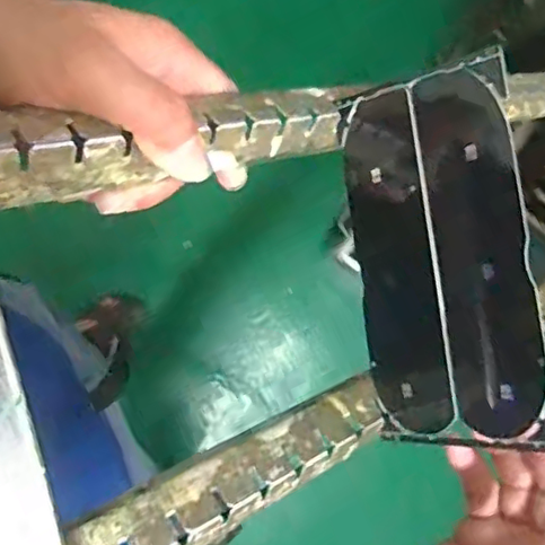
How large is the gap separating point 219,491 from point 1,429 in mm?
88

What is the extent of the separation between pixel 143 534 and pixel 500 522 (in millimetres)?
172

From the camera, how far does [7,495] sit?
8.24 inches

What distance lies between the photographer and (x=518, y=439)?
26.6cm

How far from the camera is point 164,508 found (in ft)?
0.814

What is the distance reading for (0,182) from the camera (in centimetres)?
22.3

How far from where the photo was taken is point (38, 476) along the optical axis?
21.4 cm

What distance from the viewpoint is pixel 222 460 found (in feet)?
0.883

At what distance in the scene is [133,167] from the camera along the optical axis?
10.06 inches

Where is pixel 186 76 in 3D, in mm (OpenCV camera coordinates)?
(-36, -84, 278)

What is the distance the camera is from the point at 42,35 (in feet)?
0.805

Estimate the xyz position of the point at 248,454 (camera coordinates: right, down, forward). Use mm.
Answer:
(-9, 75, 274)

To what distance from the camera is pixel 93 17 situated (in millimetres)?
245

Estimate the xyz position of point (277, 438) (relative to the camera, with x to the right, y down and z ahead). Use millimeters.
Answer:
(3, 71, 285)
